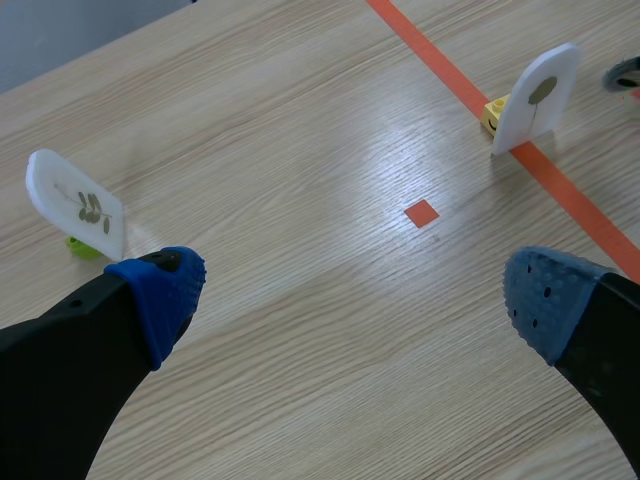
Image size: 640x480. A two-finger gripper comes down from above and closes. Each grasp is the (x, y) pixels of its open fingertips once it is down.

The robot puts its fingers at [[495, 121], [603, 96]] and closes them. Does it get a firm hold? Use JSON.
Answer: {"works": false, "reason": "slips"}

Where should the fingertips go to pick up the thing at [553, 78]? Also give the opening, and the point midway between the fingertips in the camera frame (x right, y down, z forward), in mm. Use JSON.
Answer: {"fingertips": [[490, 106], [589, 75]], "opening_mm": 72, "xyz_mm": [154, -112, 277]}

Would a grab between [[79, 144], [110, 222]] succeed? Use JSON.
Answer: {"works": false, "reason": "slips"}

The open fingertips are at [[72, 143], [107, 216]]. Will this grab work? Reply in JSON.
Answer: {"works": false, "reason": "slips"}

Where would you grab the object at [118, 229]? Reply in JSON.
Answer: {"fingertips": [[52, 239], [75, 154]]}

